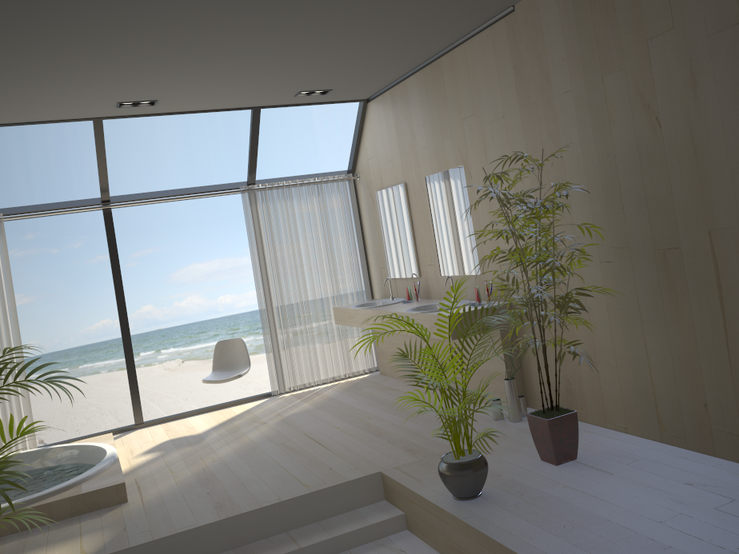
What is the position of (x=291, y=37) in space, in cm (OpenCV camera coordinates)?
(-50, -155, 449)

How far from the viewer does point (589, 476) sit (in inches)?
146

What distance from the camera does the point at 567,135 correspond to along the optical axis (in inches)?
168

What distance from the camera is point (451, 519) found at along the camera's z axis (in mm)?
3532

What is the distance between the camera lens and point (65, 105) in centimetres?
537

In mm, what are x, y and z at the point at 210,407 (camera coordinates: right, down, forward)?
(-1520, 1243, 6915)

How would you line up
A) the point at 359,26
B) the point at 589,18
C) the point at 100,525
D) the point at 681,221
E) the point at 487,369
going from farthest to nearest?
the point at 487,369, the point at 359,26, the point at 100,525, the point at 589,18, the point at 681,221

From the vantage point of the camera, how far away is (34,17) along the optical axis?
11.6ft

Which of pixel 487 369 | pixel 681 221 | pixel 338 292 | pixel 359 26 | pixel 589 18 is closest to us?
pixel 681 221

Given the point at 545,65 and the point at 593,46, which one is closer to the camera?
the point at 593,46

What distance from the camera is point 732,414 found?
3533 millimetres

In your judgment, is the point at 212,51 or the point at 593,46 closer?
the point at 593,46

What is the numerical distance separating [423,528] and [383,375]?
3449mm

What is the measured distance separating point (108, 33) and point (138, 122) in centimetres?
1333

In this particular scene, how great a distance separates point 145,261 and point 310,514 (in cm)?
1339

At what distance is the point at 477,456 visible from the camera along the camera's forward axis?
3.65m

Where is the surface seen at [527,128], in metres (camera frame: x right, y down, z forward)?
(1.05, -0.99, 4.62)

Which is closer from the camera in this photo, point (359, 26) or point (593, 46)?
point (593, 46)

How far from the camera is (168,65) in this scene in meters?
4.70

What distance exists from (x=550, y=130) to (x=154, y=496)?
3.39 metres

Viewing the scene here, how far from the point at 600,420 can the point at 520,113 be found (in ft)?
6.71

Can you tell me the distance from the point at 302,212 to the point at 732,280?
4.51 meters

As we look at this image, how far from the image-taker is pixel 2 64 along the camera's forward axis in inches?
165
